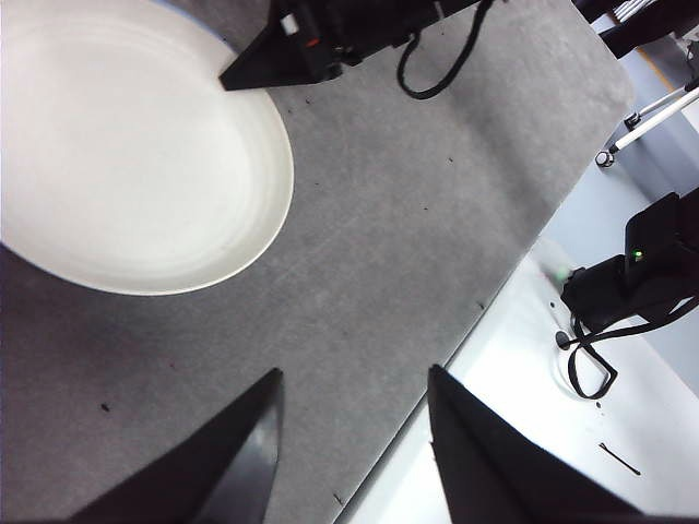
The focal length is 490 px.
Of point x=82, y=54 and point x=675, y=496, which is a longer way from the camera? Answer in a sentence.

Of point x=82, y=54 and point x=675, y=496, the one sitting further away is point x=675, y=496.

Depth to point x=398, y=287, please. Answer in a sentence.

The photo places point x=398, y=287 at a depth of 42.5cm.

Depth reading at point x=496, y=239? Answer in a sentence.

The range from the camera to point x=496, y=239 is 51.2cm.

